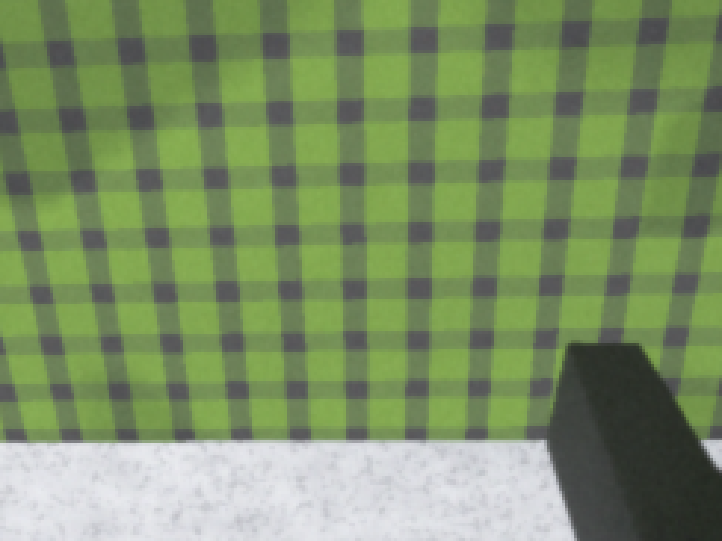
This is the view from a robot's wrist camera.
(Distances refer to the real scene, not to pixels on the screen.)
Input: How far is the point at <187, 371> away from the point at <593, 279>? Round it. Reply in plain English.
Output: The actual distance between the point at <187, 371> and the point at <593, 279> is close to 7 centimeters.
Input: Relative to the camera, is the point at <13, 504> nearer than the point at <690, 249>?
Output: no
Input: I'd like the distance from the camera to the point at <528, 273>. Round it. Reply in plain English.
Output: Looking through the camera, the point at <528, 273> is about 16 centimeters away.
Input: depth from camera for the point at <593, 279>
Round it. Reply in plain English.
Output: Measured from the camera, the point at <593, 279> is 16 centimeters away.
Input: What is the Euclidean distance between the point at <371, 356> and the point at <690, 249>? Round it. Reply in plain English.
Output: From the point at <371, 356> to the point at <690, 249> it is 6 centimeters.
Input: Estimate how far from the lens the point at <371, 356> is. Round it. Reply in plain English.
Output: From where the picture was taken, the point at <371, 356> is about 16 centimeters away.
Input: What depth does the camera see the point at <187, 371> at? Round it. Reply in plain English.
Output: From where the picture was taken, the point at <187, 371> is about 16 centimeters away.
